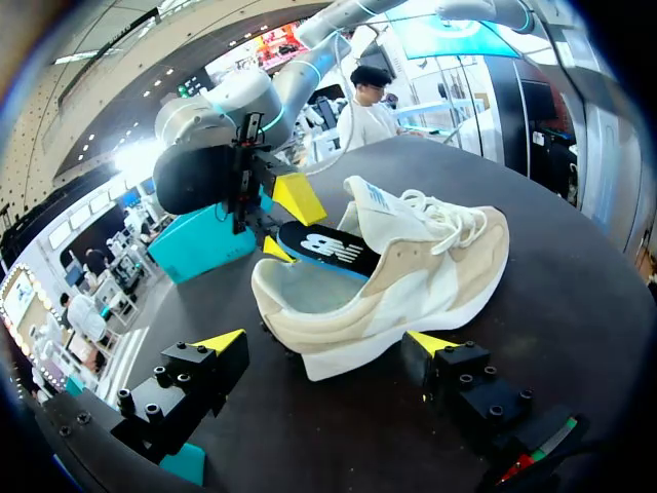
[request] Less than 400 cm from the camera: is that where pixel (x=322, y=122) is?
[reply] Yes
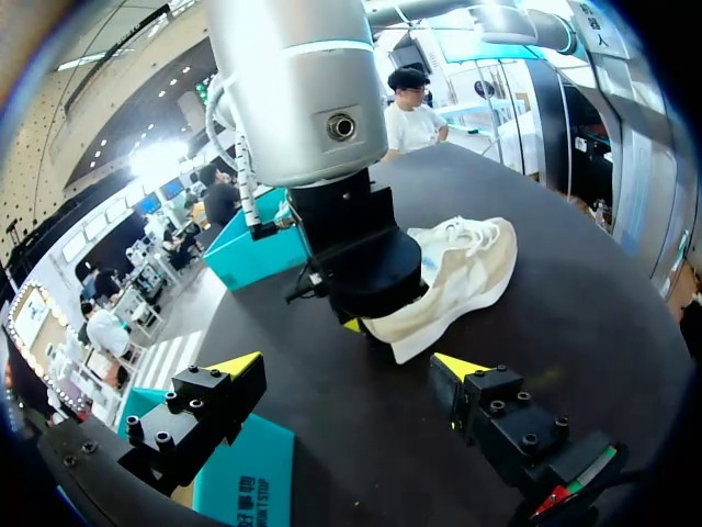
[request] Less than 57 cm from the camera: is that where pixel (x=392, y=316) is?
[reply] Yes
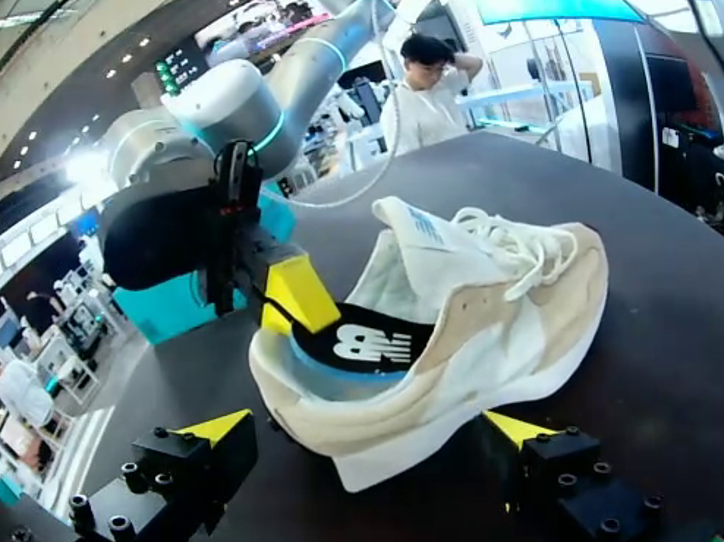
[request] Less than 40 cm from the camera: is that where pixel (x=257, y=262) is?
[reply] Yes
